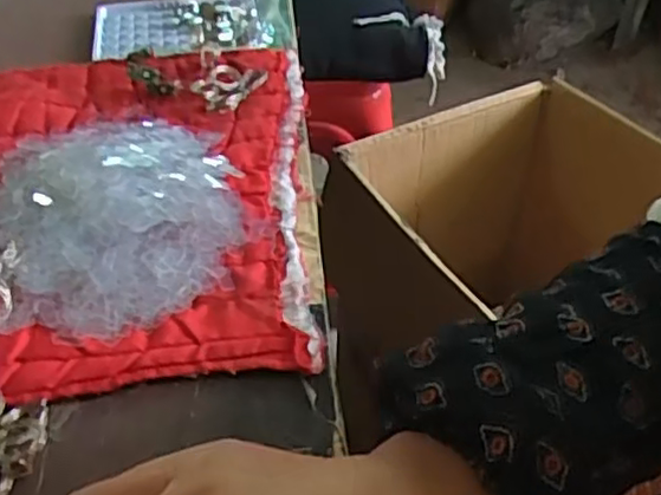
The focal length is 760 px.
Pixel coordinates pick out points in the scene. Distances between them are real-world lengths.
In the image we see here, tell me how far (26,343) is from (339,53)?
779 mm

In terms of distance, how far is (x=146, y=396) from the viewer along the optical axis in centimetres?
34.9

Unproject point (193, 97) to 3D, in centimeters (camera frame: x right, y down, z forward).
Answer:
(-9.5, -10.4, 52.7)

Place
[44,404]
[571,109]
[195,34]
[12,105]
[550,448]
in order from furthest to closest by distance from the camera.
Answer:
1. [571,109]
2. [195,34]
3. [12,105]
4. [44,404]
5. [550,448]

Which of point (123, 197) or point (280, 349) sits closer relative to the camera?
point (280, 349)

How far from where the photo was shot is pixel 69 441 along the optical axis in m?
0.332

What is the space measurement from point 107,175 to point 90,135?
70 mm

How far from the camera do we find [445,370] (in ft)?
0.848

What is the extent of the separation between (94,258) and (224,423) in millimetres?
122

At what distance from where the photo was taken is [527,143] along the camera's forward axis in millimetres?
1011

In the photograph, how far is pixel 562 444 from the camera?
0.239 meters

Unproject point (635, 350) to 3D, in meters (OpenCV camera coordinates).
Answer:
(0.106, 0.036, 0.271)

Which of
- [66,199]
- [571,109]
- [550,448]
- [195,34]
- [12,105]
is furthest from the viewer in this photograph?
[571,109]

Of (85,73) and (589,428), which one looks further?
(85,73)

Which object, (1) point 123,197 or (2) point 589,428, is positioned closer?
(2) point 589,428

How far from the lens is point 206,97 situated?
52.2 cm

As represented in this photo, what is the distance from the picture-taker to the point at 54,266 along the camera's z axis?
0.394 m

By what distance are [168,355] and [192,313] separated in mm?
28

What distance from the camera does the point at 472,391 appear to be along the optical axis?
246 mm

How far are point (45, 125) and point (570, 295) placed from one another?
35.7 cm

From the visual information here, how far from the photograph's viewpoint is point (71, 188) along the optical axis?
42.3cm

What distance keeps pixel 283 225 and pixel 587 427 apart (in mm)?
228

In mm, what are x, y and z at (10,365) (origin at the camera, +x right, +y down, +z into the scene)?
(-152, 56, 352)
